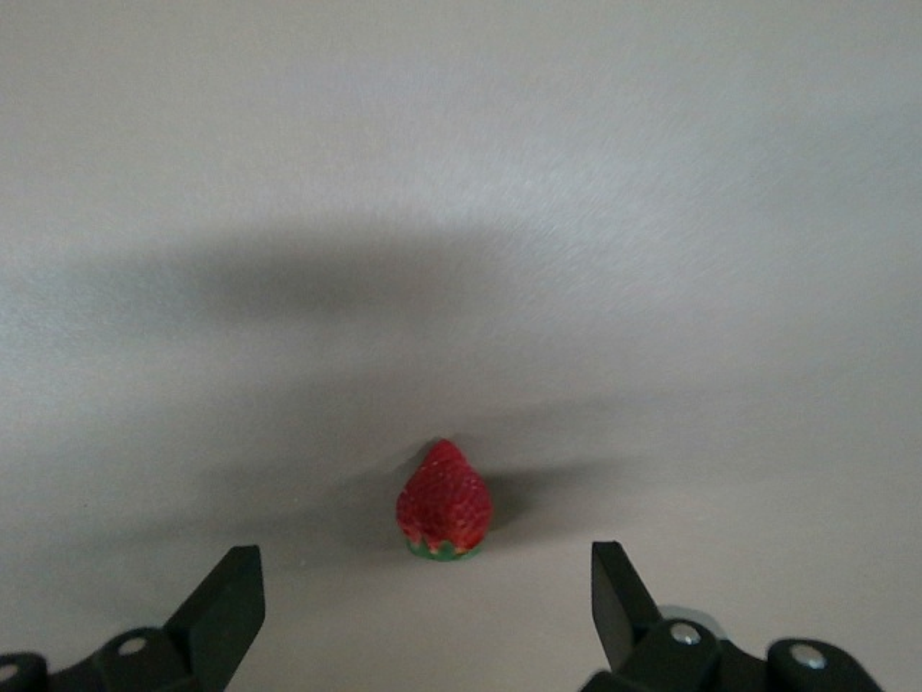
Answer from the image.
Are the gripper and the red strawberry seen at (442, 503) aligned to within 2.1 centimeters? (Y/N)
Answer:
Y
